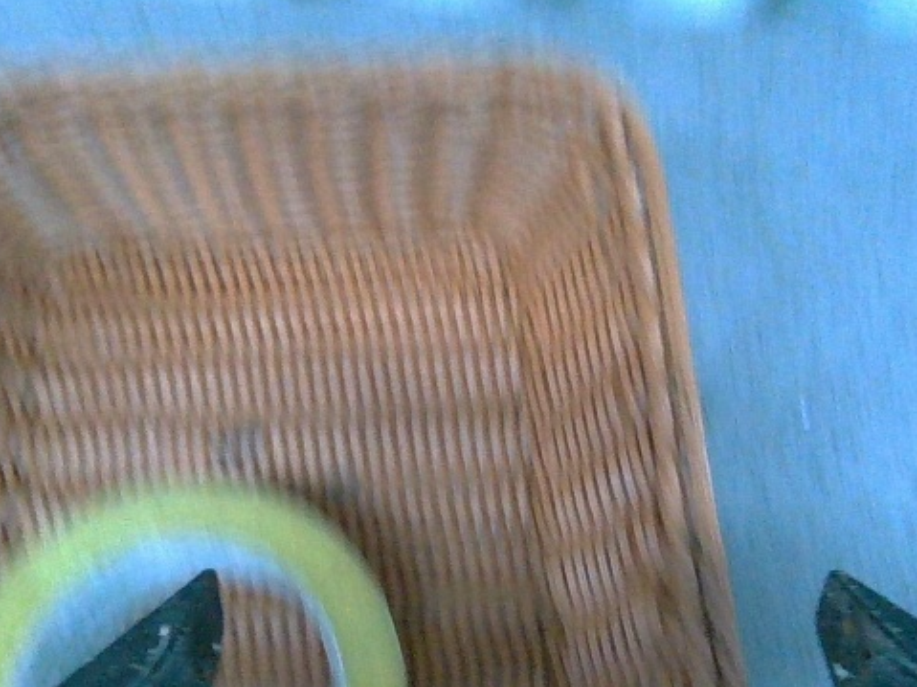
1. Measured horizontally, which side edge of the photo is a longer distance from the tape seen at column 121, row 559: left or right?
right
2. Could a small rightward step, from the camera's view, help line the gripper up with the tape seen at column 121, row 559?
no
